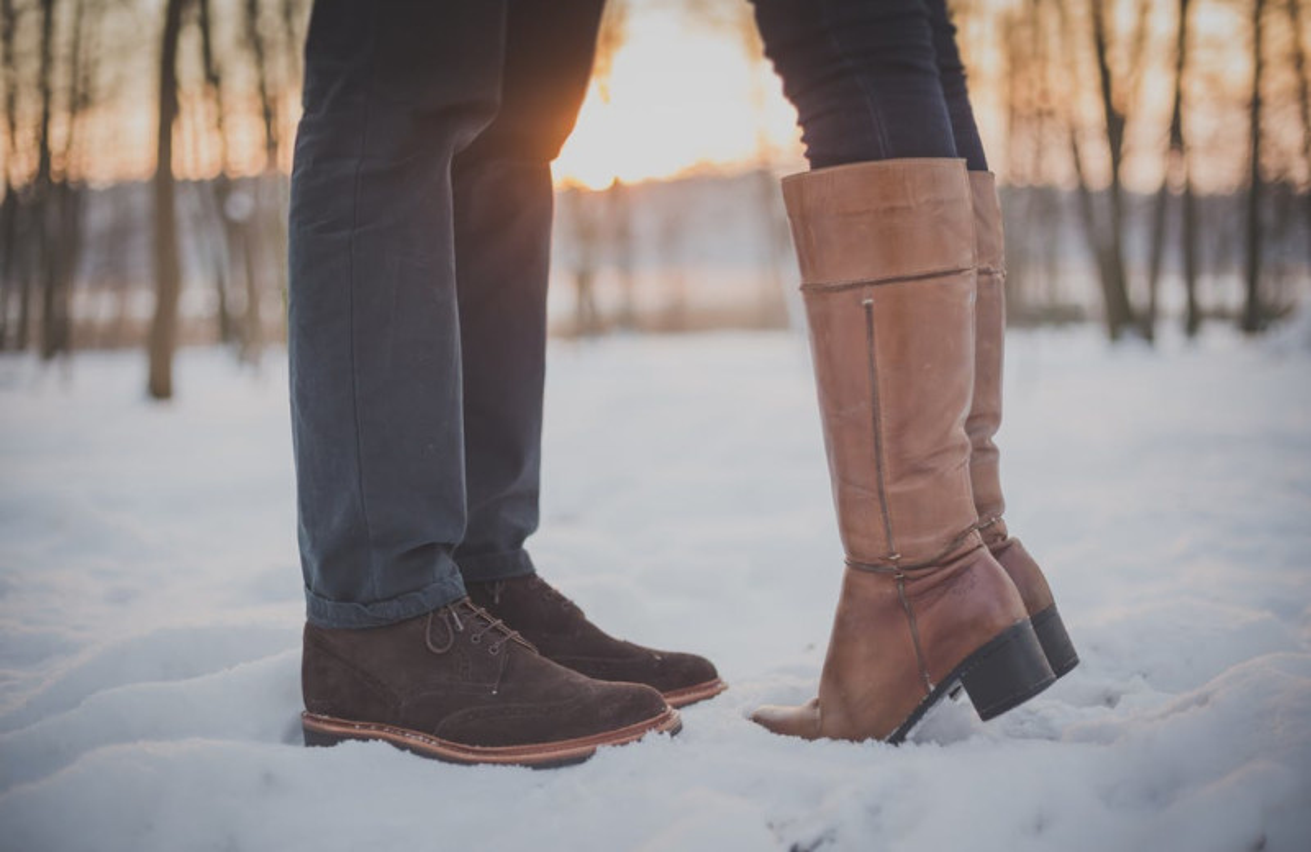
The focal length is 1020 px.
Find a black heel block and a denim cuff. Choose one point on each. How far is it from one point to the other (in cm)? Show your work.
Black heel block: at (1007, 670), depth ≈ 75.1 cm
Denim cuff: at (384, 608), depth ≈ 80.8 cm
Gap across the image ≈ 47.4 cm
Depth gap = 80.8 - 75.1 = 5.7 cm
Distance = √(gap across the image² + depth gap²) = √(47.4² + 5.7²) = 47.7 cm
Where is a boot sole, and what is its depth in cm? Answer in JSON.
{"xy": [484, 754], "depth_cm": 79.4}
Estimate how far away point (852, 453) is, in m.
0.79
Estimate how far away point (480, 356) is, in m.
0.98
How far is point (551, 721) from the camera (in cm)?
80.5
